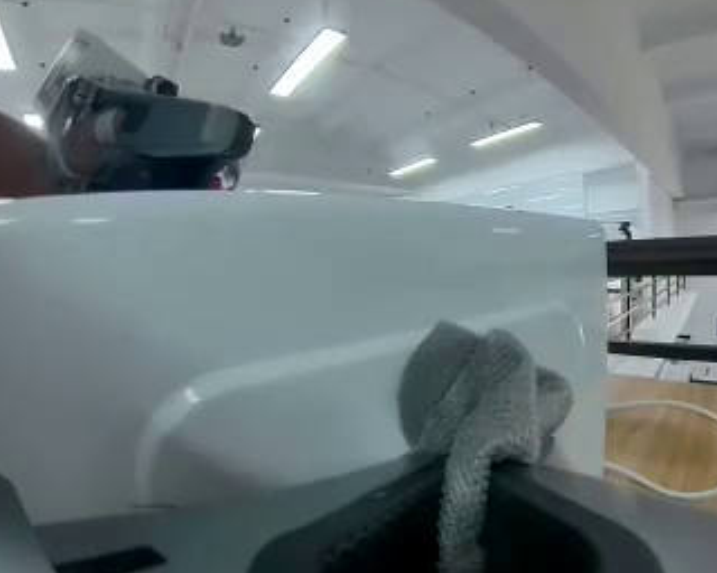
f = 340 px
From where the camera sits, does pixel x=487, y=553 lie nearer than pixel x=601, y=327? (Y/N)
Y

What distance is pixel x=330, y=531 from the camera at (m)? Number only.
0.067

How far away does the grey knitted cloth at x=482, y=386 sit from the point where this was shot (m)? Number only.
0.098

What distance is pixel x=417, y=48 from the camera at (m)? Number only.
3.460

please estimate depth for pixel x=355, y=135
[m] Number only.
5.741

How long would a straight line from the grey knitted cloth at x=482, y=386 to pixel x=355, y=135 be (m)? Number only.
6.228

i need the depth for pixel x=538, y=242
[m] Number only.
0.137

